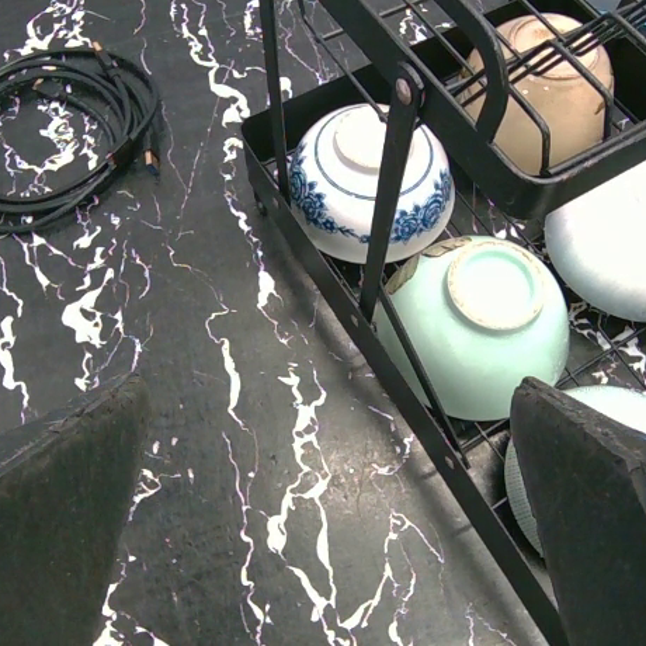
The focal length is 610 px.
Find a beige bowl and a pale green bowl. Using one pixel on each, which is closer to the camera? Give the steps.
Beige bowl: at (558, 91), depth ~ 38.9 cm
Pale green bowl: at (475, 291), depth ~ 32.9 cm
Compare the depths: 32.9 < 38.9
Closer: pale green bowl
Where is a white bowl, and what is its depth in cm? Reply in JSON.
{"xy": [339, 150], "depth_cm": 37.3}
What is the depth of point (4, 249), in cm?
43.3
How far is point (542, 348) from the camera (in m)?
0.34
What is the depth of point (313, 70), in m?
0.51
